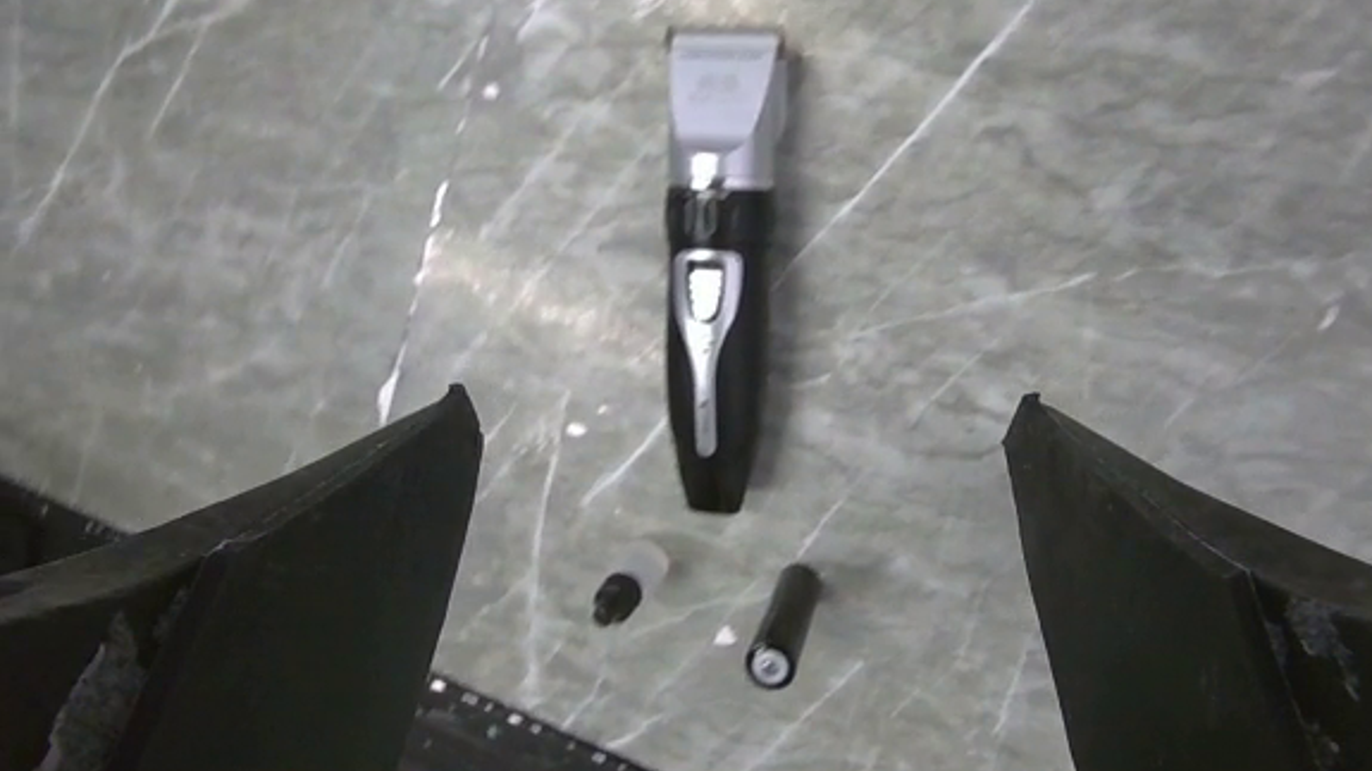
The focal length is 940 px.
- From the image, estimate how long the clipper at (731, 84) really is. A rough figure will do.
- 18 cm
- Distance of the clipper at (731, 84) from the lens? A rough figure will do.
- 33 cm
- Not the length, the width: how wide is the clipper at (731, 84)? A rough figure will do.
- 4 cm
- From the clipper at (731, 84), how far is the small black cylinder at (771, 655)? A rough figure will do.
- 20 cm
